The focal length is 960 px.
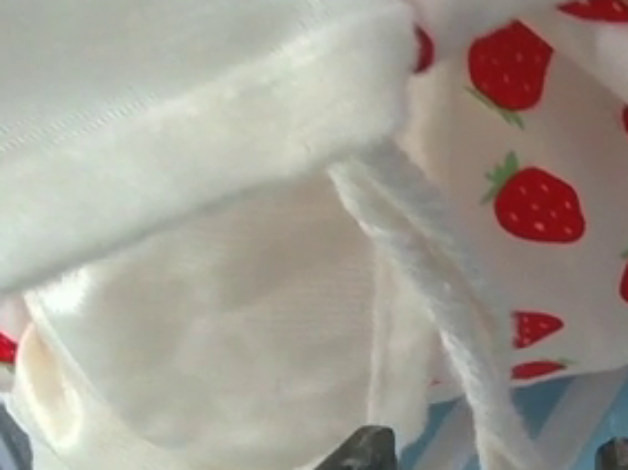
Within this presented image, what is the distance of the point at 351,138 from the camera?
9.5 centimetres

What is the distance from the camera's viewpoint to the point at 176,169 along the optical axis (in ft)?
0.312

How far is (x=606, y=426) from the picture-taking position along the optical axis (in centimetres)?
27.4

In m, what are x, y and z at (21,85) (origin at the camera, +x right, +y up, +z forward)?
(-0.026, 0.013, 0.097)

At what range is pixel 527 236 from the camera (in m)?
0.176

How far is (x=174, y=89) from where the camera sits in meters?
0.097

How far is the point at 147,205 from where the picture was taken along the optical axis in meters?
0.095

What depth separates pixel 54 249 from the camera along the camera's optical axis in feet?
0.310

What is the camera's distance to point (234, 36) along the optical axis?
3.78 inches

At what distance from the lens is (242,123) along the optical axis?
0.313 ft
